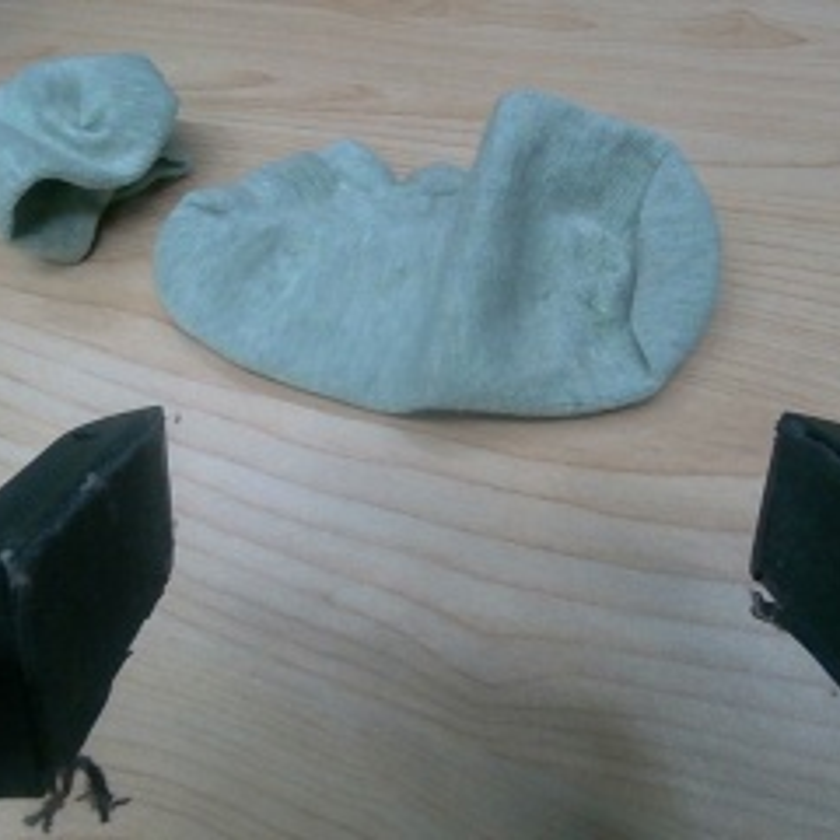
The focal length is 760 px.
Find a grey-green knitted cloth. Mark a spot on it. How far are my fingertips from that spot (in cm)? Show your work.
Where the fingertips would meet: pixel (447, 463), depth ≈ 11.2 cm
Grey-green knitted cloth: pixel (498, 288), depth ≈ 16.3 cm
Forward = object depth − fingertip depth = 16.3 − 11.2 = 5.1 cm
Right of the fingertips ≈ 1.5 cm
Down from the fingertips ≈ -3.4 cm
Total distance = √(forward² + right² + down²) = √(5.1² + 1.5² + (-3.4)²) = 6.3 cm
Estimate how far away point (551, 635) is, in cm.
13.6
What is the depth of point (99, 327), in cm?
19.1
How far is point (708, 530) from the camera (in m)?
0.146
